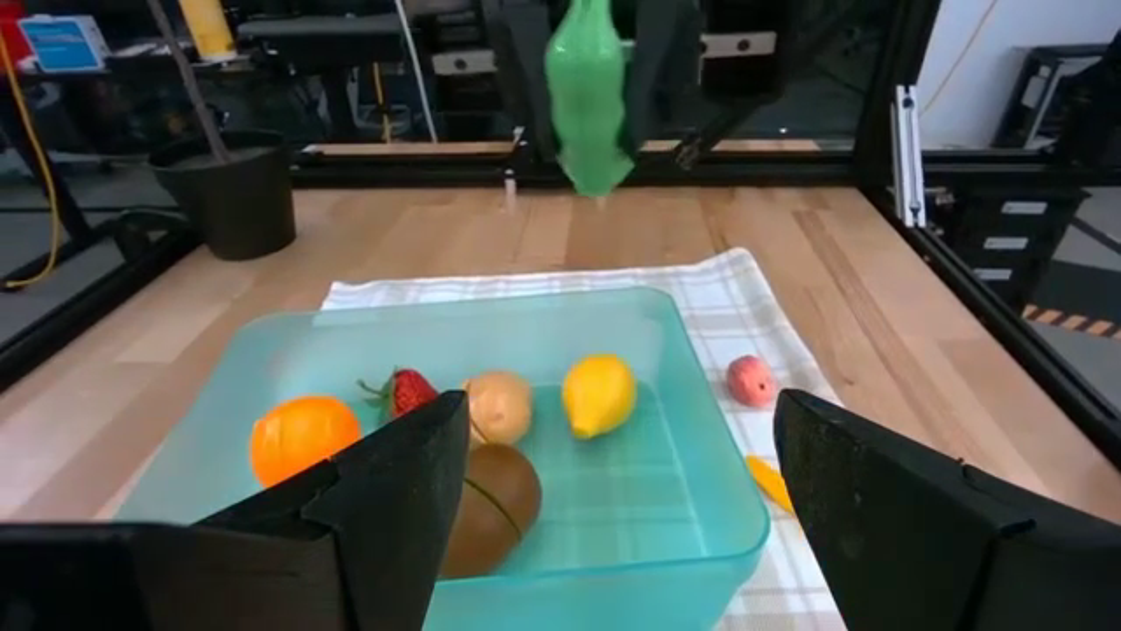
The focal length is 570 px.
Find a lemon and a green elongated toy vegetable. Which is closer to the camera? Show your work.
Lemon: pixel (601, 391), depth ~ 32.1 cm
Green elongated toy vegetable: pixel (585, 60), depth ~ 21.0 cm
Comparison: 21.0 < 32.1
Closer to the camera: green elongated toy vegetable
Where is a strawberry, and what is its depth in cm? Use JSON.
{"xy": [407, 391], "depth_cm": 34.0}
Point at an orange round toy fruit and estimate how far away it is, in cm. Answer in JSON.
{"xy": [309, 428], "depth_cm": 28.7}
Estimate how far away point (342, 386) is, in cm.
36.0
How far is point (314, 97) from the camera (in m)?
2.418
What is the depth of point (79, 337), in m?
0.452
